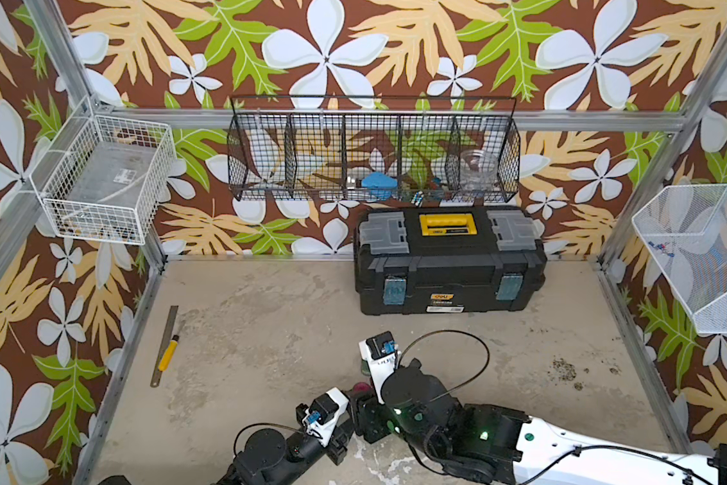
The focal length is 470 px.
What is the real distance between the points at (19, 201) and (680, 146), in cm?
125.1
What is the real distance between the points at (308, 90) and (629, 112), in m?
0.65
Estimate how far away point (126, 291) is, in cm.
112.3
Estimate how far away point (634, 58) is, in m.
0.87
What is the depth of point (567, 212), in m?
1.15
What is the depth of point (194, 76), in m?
0.90
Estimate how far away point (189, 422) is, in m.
0.95
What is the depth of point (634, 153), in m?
1.04
